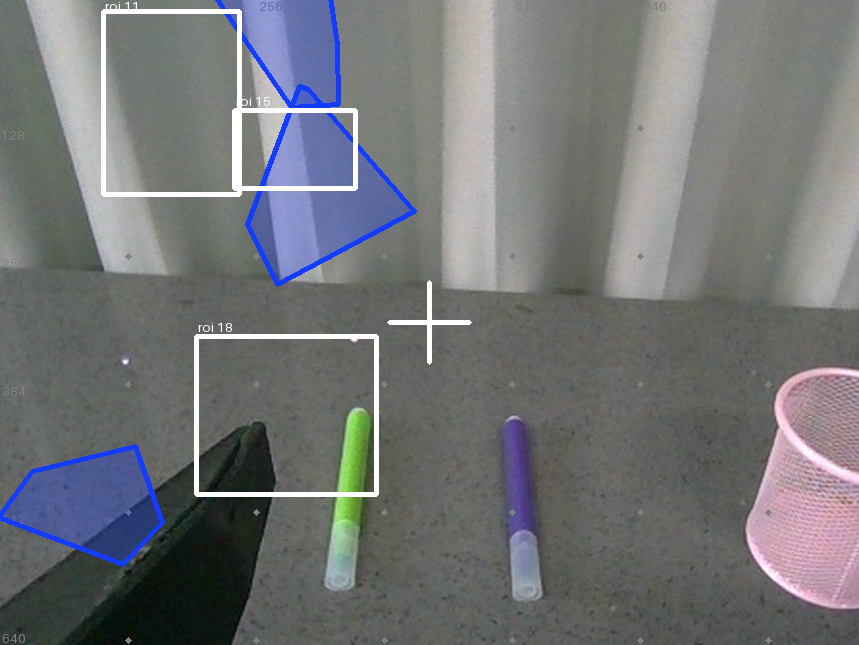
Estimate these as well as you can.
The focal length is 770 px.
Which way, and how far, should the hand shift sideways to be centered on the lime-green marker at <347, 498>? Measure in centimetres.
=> 10.0 cm to the left
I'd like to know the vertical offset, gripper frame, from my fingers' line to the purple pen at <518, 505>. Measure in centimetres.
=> 26.2 cm down
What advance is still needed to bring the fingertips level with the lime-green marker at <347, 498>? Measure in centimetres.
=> 25.2 cm
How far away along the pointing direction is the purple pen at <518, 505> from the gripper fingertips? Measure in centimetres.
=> 25.2 cm
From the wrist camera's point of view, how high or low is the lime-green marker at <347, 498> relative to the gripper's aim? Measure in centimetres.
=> 25.6 cm down
